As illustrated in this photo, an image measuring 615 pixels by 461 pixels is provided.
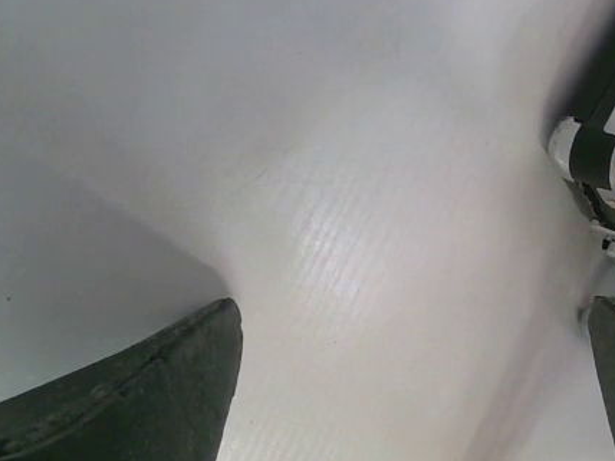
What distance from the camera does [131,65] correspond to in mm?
124

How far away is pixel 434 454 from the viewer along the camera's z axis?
0.24 m

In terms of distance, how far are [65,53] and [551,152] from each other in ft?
0.50

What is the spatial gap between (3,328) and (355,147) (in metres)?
0.09

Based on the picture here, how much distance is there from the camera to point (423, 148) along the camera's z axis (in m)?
0.18

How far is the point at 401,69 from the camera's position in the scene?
0.532 feet

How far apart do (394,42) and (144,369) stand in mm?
101

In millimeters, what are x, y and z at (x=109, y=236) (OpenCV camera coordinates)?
(-39, 1, 133)

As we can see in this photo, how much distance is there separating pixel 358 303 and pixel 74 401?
0.10 meters

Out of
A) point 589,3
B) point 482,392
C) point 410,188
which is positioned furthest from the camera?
point 482,392

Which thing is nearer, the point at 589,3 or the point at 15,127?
the point at 15,127

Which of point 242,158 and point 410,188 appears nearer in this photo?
point 242,158

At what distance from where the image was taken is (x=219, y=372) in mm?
138

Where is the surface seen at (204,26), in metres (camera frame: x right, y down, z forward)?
(-0.020, -0.041, 0.129)

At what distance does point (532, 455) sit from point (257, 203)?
227mm

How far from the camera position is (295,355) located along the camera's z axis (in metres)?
0.17

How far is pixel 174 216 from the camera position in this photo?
0.459 ft

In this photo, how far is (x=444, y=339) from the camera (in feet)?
0.71

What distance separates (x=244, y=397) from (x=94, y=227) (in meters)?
0.06

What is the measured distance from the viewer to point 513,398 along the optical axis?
26.2 cm

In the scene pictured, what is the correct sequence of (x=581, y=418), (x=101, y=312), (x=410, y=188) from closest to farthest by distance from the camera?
(x=101, y=312) < (x=410, y=188) < (x=581, y=418)

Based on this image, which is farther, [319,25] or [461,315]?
[461,315]

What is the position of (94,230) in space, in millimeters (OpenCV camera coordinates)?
(-41, 0, 131)
